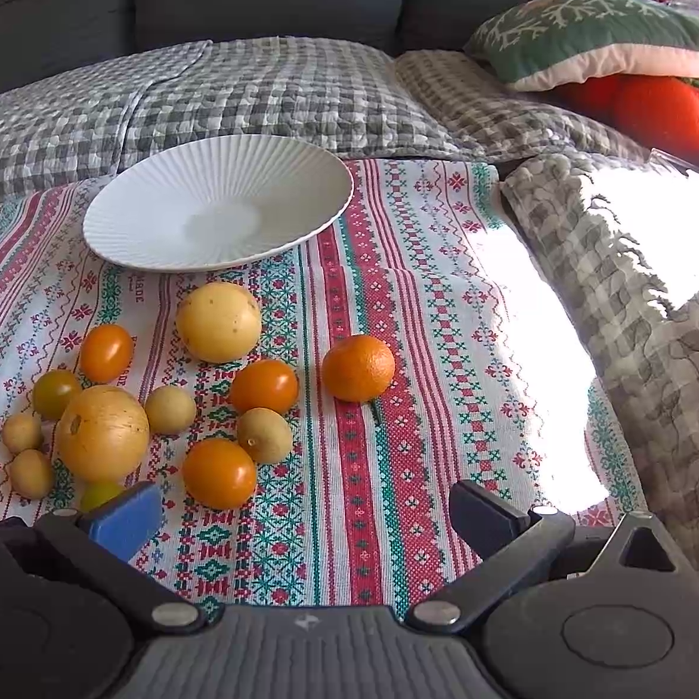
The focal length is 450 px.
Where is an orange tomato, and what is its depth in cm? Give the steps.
Position in the image: (266, 383)
Endpoints: (230, 386), (298, 387)
Apparent size = sqrt((298 - 230)^2 + (387 - 386)^2) = 68 px
Actual size ≈ 3.6 cm
Depth = focal length * actual size / apparent size = 450 * 3.6 / 68 = 23.8 cm
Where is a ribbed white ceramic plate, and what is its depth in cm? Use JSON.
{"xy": [226, 200], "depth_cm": 36.3}
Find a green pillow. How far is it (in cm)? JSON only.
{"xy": [522, 42], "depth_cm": 36.8}
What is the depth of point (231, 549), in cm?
19.1
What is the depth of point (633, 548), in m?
0.068
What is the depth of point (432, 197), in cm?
36.4
